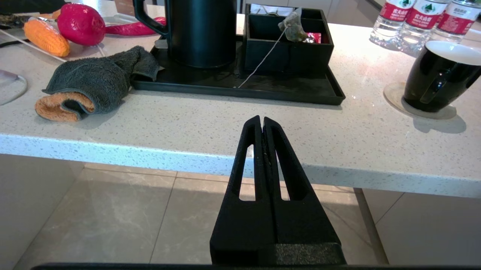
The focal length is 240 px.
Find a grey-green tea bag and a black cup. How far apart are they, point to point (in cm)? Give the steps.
Grey-green tea bag: pixel (293, 27), depth ≈ 42.8 cm
Black cup: pixel (440, 74), depth ≈ 36.9 cm
Gap in the image plane ≈ 23.4 cm
Depth gap = 42.8 − 36.9 = 5.9 cm
Total distance = √(gap in the image plane² + depth gap²) = √(23.4² + 5.9²) = 24.1 cm
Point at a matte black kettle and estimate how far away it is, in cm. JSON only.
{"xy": [202, 31], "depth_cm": 42.4}
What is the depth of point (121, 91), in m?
0.354
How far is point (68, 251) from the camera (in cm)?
104.8
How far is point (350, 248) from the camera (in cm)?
110.8
